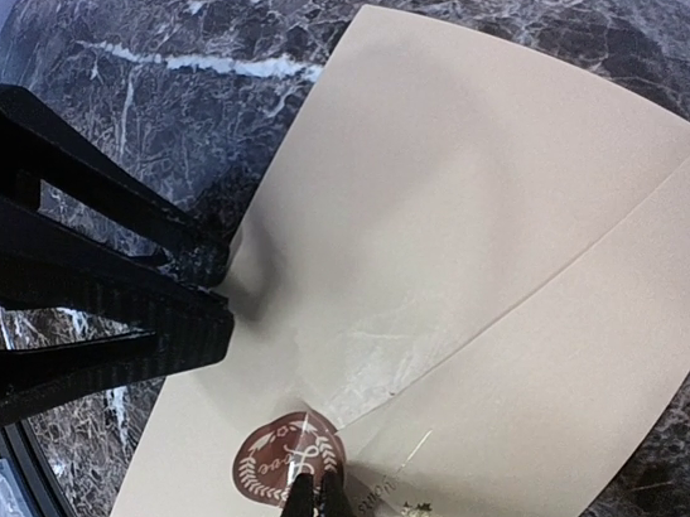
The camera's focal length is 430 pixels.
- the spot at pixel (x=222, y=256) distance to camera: 11.1 cm
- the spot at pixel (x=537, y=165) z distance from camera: 8.3 cm
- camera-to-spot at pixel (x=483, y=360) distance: 8.4 cm
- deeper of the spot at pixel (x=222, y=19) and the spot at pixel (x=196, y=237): the spot at pixel (x=222, y=19)
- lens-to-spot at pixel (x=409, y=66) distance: 9.8 cm
